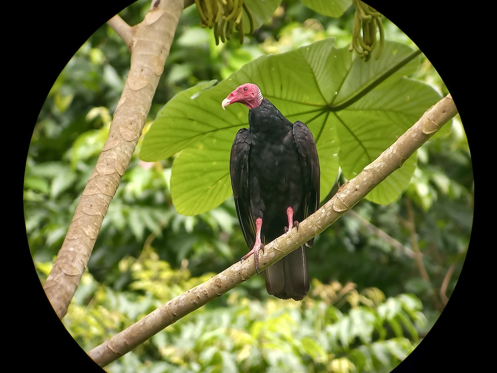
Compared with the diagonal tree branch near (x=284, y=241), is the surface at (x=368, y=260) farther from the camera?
yep

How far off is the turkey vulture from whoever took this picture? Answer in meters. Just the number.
2.29

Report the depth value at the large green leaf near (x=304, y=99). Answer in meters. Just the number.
2.32

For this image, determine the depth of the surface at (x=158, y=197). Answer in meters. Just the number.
2.58

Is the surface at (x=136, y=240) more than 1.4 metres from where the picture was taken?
yep

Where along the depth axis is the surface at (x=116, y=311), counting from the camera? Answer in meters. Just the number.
2.54

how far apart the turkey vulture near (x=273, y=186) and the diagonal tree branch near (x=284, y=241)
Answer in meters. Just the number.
0.23

